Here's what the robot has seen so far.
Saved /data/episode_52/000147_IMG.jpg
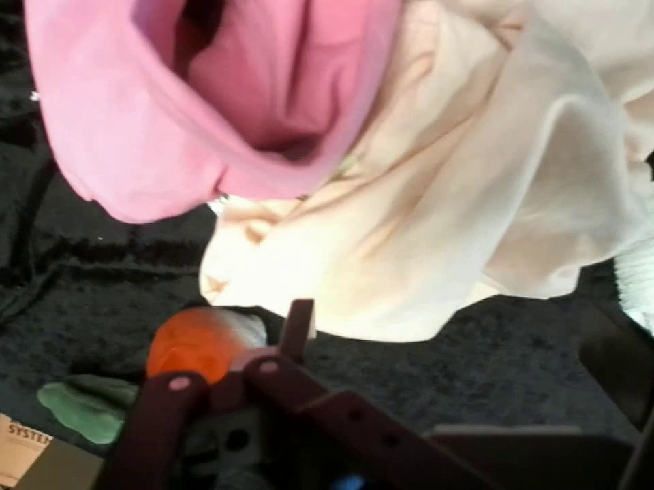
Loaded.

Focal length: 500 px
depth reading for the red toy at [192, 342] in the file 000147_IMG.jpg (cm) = 31.2
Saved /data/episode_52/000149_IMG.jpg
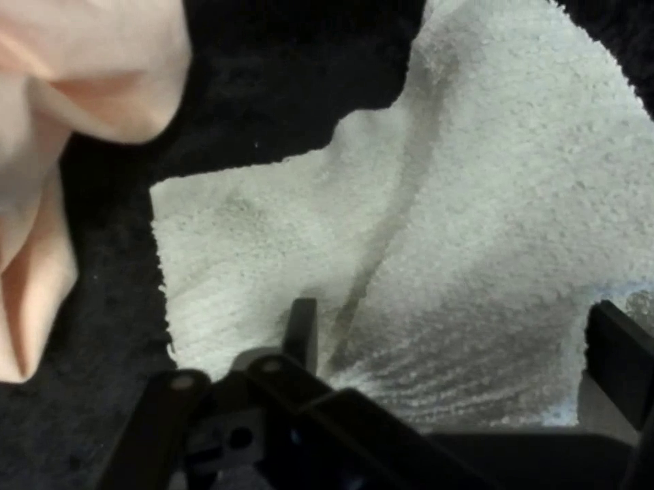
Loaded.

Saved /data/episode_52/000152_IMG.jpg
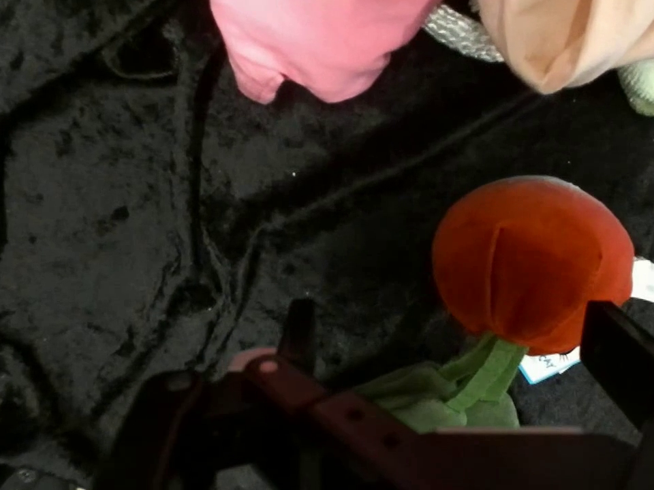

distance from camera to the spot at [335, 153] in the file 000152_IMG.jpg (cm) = 23.4
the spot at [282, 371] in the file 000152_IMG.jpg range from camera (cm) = 11.4
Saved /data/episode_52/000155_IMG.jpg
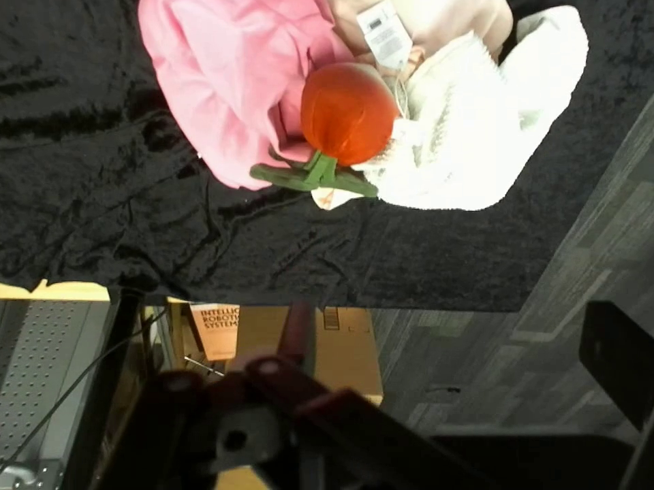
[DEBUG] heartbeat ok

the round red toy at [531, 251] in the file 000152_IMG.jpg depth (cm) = 18.1
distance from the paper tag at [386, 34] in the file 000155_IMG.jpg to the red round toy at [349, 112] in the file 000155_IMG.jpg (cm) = 8.2
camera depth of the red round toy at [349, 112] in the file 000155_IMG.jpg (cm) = 37.2
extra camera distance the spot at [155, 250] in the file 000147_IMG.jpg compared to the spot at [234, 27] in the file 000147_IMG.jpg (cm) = 15.2
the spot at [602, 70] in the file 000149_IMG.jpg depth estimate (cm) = 13.9
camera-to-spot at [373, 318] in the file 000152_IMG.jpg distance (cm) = 25.5
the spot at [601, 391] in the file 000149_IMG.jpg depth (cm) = 14.5
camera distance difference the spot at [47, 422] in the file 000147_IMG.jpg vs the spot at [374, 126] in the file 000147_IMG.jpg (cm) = 21.6
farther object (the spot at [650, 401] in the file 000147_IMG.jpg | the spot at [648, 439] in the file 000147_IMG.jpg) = spot at [650, 401] in the file 000147_IMG.jpg
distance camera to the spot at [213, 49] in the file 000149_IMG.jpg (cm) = 17.2
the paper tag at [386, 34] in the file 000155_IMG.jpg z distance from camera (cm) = 40.1
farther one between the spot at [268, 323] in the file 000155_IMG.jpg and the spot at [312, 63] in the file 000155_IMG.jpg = spot at [268, 323] in the file 000155_IMG.jpg
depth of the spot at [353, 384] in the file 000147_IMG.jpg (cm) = 37.4
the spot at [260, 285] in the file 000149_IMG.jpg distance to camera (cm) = 18.2
